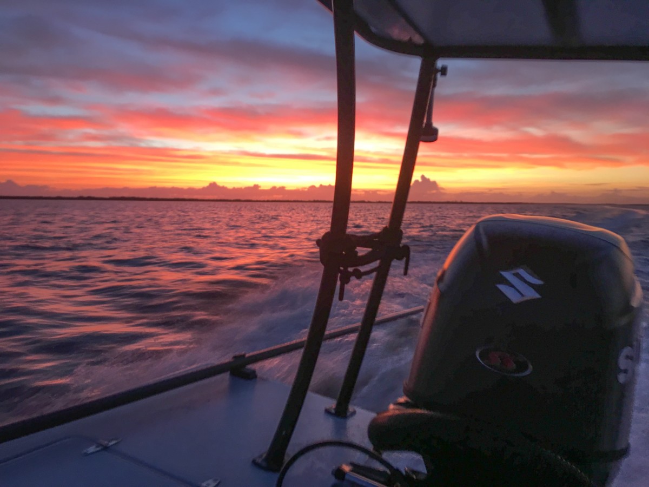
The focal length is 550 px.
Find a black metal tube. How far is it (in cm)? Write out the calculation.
Location: (395, 227)
Edge pixels: (343, 416), (431, 58)
Span in pixels = sqrt((431 - 343)**2 + (416 - 58)**2) = 369 px
Actual span ~ 95.4 cm
Depth = focal length * actual span / span in pixels = 550 * 95.4 / 369 = 142.2 cm
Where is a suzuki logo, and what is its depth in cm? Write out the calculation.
Location: (519, 285)
Edge pixels: (496, 284), (540, 295)
Span in pixels = sqrt((540 - 496)**2 + (295 - 284)**2) = 45 px
Actual span ~ 8.7 cm
Depth = focal length * actual span / span in pixels = 550 * 8.7 / 45 = 106.3 cm
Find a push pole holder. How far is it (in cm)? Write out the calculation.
Location: (357, 260)
Edge pixels: (320, 260), (409, 247)
Span in pixels = sqrt((409 - 320)**2 + (260 - 247)**2) = 90 px
Actual span ~ 19.7 cm
Depth = focal length * actual span / span in pixels = 550 * 19.7 / 90 = 120.4 cm
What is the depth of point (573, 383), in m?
0.988
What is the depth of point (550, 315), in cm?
102.3
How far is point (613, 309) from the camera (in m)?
1.029
